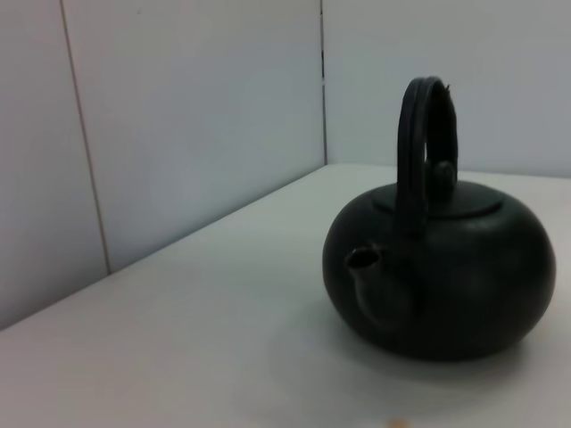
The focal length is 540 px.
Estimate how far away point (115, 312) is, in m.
0.40
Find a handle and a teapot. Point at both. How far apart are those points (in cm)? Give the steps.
Handle: at (434, 183), depth ~ 30.8 cm
Teapot: at (439, 263), depth ~ 27.9 cm
Offset across the image ~ 4.3 cm
Depth offset = 30.8 - 27.9 = 2.9 cm
Distance = sqrt(offset across the image**2 + depth offset**2) = sqrt(4.3**2 + 2.9**2) = 5.2 cm
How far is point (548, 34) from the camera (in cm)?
61.6
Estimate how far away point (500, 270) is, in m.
0.28
